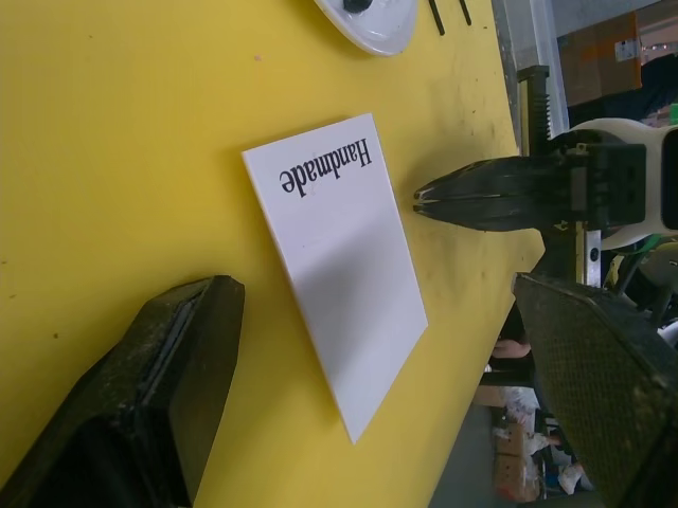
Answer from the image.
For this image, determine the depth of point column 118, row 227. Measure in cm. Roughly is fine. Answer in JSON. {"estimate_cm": 8}
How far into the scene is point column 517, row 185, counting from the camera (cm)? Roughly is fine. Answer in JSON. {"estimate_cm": 17}
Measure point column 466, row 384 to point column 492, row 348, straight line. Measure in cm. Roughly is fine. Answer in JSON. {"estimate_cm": 6}
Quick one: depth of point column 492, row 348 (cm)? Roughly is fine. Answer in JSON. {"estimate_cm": 27}
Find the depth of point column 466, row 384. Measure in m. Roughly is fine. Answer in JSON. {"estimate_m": 0.23}
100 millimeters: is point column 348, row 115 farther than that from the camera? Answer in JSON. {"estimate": true}
